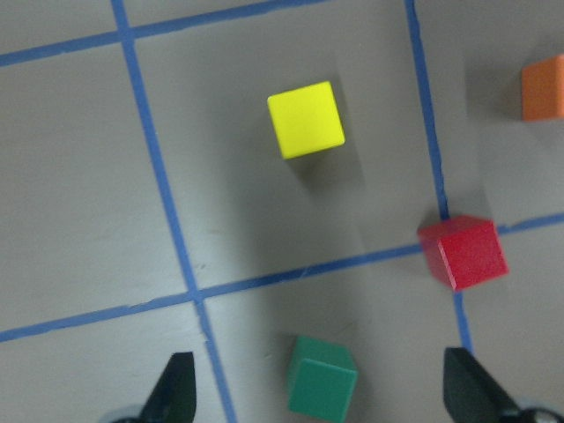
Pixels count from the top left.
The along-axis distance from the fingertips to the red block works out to one hundred seventy-two millimetres.
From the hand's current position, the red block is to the right.
